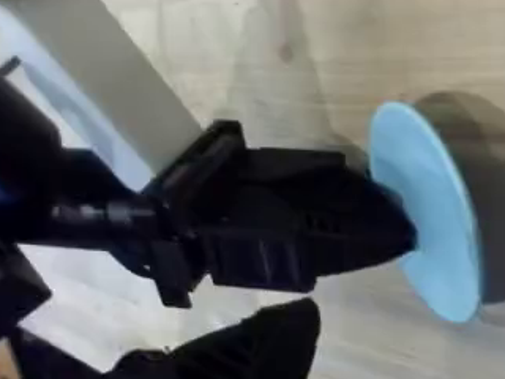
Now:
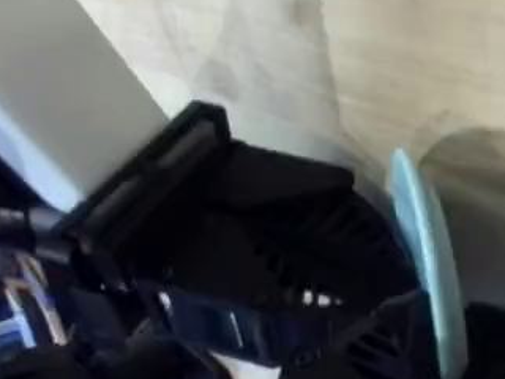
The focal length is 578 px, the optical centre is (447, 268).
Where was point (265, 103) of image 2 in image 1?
[265, 129]
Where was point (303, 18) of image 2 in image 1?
[292, 54]
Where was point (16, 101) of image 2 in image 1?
[106, 102]
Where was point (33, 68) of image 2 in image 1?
[115, 82]
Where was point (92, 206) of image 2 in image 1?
[163, 179]
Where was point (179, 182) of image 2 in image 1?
[216, 161]
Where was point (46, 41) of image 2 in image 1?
[121, 66]
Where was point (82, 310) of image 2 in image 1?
[149, 257]
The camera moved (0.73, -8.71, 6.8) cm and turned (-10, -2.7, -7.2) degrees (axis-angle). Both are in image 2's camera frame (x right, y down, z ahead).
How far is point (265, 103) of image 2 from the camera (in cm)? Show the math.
Match in image 1: (265, 129)
Lens distortion: small
With the camera's turn undone = (265, 129) rotated by (10, 2.7, 7.2) degrees = (310, -2)
Shift in y = -2 − 103 = -105 px
Pixels from centre = -2 − 268 = -270 px
Depth = (focal length × move down − pixels from centre × move ahead) ÷ shift = (578 × (-8.71) − (-270) × 6.8) ÷ (-105) = (-5034.38 − (-1836)) ÷ (-105) = -3198.38 ÷ (-105) = 30.5 cm
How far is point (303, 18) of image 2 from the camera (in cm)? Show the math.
Match in image 1: (292, 54)
Lens distortion: small
With the camera's turn undone = (292, 54) rotated by (10, 2.7, 7.2) degrees = (345, -85)
Shift in y = -85 − 18 = -103 px
Pixels from centre = -85 − 268 = -353 px
Depth = (focal length × move down − pixels from centre × move ahead) ÷ shift = (578 × (-8.71) − (-353) × 6.8) ÷ (-103) = (-5034.38 − (-2400.4)) ÷ (-103) = -2633.98 ÷ (-103) = 25.6 cm
